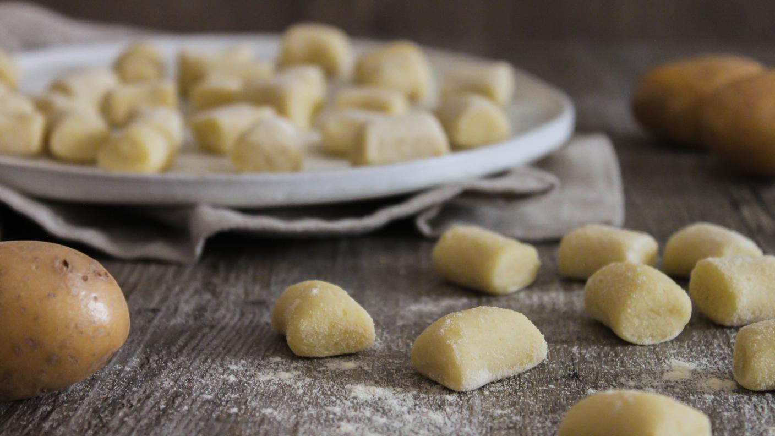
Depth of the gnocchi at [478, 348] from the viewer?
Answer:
0.307 meters
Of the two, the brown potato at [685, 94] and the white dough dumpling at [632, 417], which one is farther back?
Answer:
the brown potato
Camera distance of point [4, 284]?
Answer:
0.294 meters
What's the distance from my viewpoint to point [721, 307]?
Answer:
0.337 meters
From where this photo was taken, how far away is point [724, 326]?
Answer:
0.340 meters
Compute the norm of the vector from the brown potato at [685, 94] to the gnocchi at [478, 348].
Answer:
0.230 meters
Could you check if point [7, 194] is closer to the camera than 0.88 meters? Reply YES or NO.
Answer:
YES
